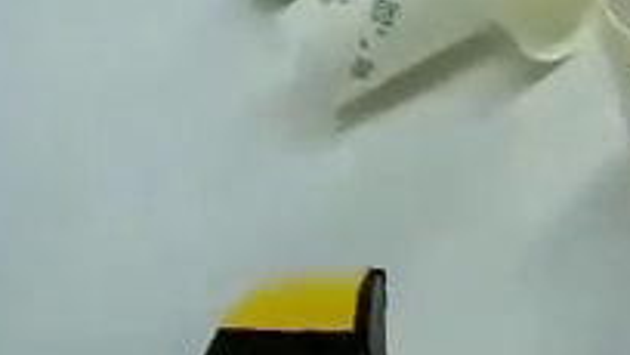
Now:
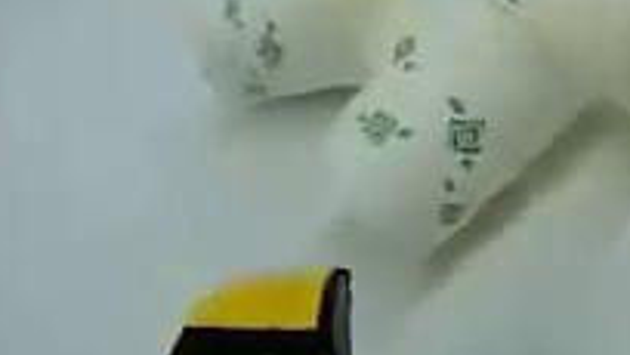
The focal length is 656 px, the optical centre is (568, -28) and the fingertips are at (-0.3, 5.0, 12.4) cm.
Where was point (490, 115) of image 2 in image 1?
[406, 6]
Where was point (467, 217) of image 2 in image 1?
[377, 81]
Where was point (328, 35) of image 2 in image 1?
out of view
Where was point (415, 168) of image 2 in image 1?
[344, 31]
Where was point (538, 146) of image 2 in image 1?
[440, 45]
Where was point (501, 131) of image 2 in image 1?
[413, 23]
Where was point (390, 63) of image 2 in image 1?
out of view
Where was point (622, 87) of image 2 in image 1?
[506, 15]
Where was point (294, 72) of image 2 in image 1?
out of view
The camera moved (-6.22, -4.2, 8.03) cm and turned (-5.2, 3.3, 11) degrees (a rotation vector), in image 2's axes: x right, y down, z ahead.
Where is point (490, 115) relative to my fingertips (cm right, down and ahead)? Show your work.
Same point in image 1: (406, 6)
Lens distortion: small
Corrected for the turn = (406, 6) rotated by (5.2, -3.3, -11) degrees = (370, -19)
Parallax in y = -19 - 115 = -134 px
Pixels from centre = -19 - (-28) = 9 px
Depth = (focal length × move down - pixels from centre × move ahead) / parallax = (656 × (-4.2) - 9 × 8.03) / (-134) = (-2755.2 - 72.27) / (-134) = -2827.47 / (-134) = 21.1 cm
Right of the camera = (x - centre x) × depth / focal length = (490 - 568) × 21.1 / 656 = -2.5 cm
Down from the camera = (y - centre y) × depth / focal length = (115 - (-28)) × 21.1 / 656 = 4.6 cm
Offset = (right, down, depth) - fingertips = (-2.5, 4.6, 21.1) - (-0.3, 5.0, 12.4) = (-2.2, -0.4, 8.7) cm
Between the fingers? no
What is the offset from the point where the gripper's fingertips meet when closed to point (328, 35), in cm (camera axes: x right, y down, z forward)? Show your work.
Same point in image 1: out of view, so can't triangulate
Estimated depth ≈ 25.2 cm
Right of the camera ≈ -9.7 cm
Down from the camera ≈ 2.6 cm
Offset = (right, down, depth) - fingertips = (-9.7, 2.6, 25.2) - (-0.3, 5.0, 12.4) = (-9.4, -2.4, 12.8) cm
Between the fingers? no
